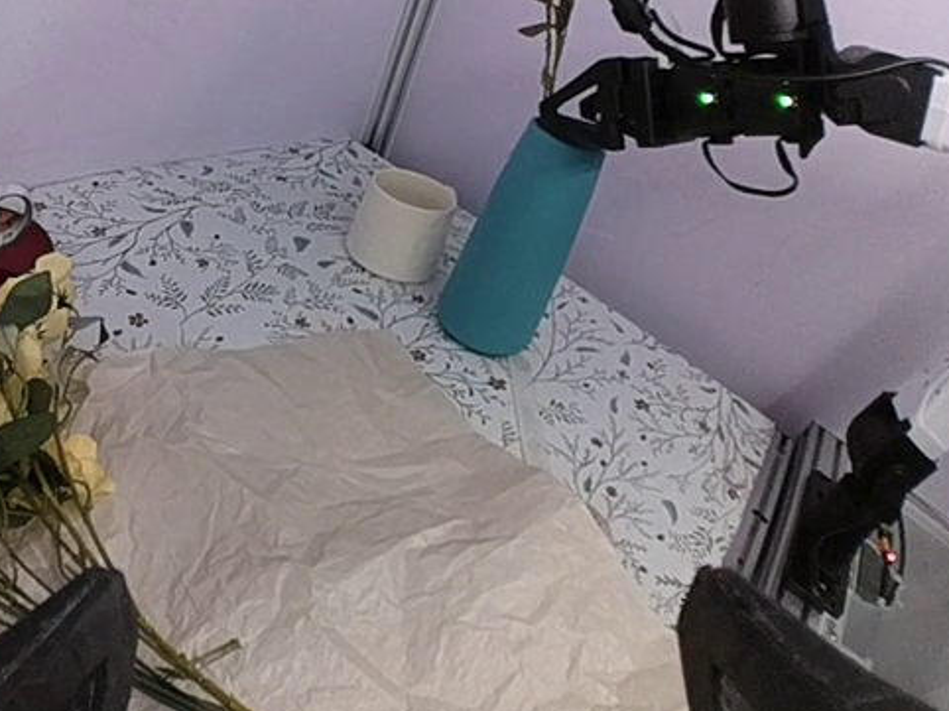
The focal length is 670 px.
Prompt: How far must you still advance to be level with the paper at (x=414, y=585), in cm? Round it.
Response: About 19 centimeters, forward only.

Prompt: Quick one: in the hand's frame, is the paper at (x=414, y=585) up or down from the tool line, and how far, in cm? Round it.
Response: Move 24 centimeters down.

